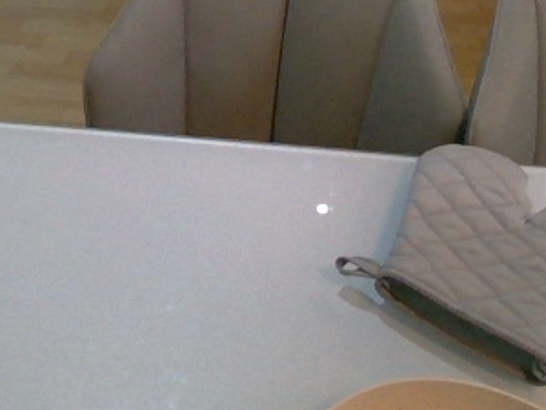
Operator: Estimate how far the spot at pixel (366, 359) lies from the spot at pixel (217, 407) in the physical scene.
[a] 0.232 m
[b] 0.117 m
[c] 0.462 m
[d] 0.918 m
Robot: [b] 0.117 m
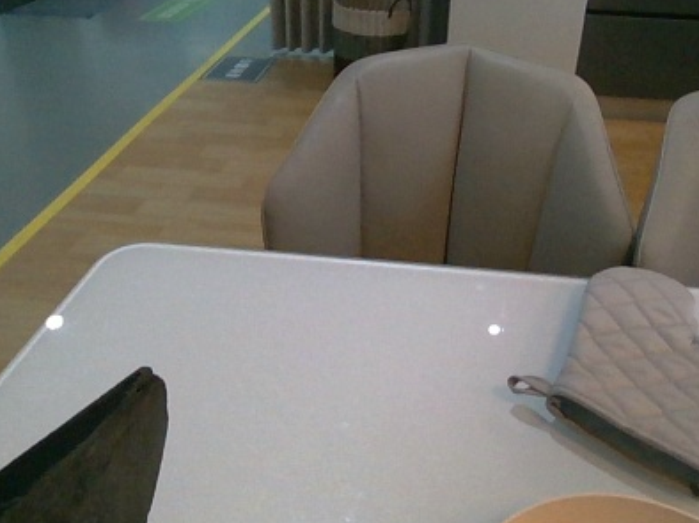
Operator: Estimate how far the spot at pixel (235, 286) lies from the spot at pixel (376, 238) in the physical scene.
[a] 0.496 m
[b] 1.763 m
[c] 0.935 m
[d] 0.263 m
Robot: [d] 0.263 m
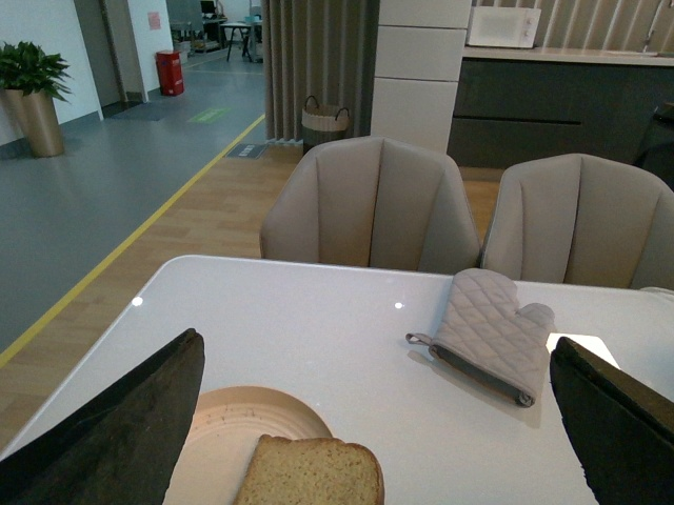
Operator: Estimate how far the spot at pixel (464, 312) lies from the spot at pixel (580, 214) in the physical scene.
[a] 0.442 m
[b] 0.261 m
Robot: [a] 0.442 m
